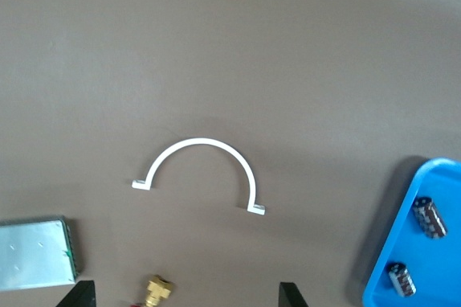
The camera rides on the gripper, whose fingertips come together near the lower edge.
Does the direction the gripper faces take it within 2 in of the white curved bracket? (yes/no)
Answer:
no
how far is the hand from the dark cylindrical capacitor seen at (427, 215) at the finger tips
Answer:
around 17.7 in
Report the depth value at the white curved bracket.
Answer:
around 17.7 in
